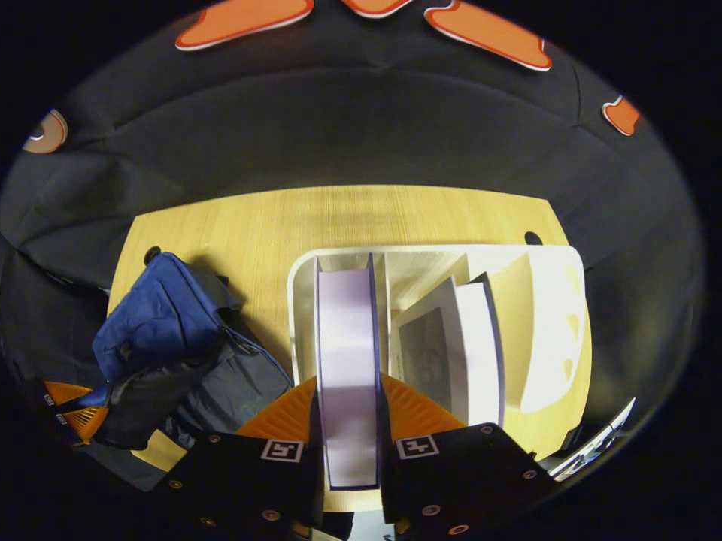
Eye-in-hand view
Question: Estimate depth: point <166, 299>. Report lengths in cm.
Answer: 25.3

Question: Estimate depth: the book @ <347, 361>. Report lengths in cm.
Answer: 12.5

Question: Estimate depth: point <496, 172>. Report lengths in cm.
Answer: 38.0

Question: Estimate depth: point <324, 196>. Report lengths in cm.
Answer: 43.8

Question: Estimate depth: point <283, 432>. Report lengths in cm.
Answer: 7.5

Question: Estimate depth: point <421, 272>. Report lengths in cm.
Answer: 26.0

